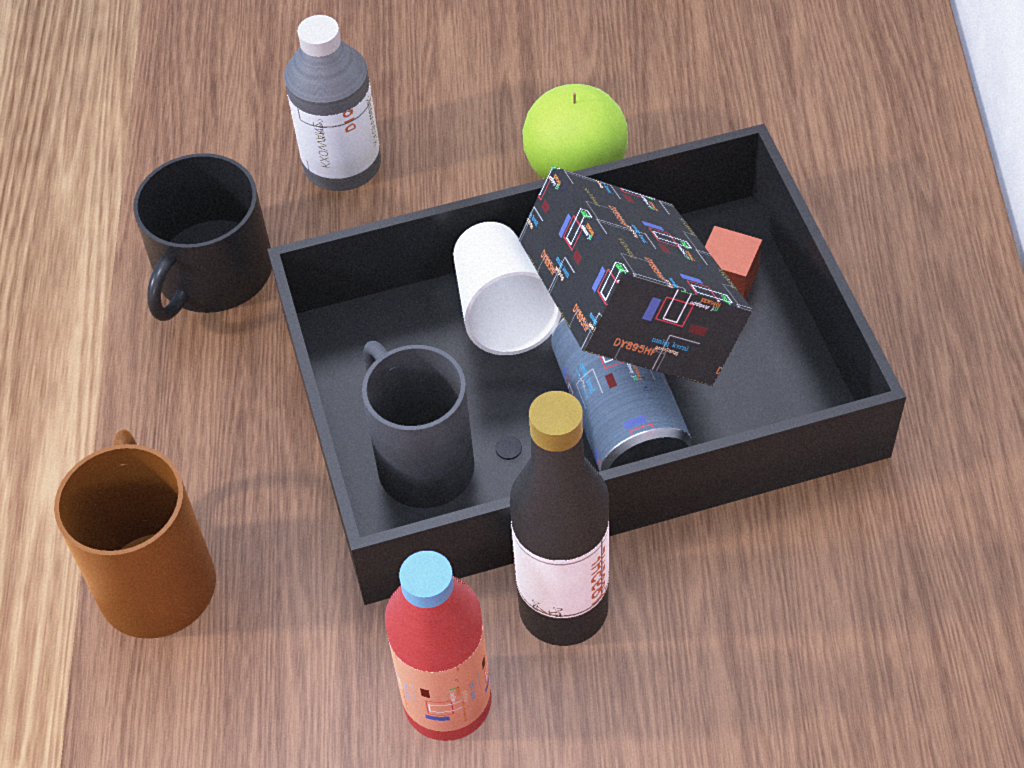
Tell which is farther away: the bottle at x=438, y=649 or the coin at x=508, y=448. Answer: coin
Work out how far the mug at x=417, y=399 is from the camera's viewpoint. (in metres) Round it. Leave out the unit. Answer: 1.2
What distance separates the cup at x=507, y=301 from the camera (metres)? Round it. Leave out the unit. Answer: 1.3
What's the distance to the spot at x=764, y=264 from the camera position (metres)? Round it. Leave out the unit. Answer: 1.3
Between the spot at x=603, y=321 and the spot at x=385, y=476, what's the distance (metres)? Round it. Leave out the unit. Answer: 0.2
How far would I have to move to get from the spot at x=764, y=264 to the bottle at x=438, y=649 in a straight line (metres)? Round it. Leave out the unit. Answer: 0.5
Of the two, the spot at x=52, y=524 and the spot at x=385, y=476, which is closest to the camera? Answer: spot at x=385, y=476
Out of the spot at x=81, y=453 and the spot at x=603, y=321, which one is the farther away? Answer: spot at x=81, y=453
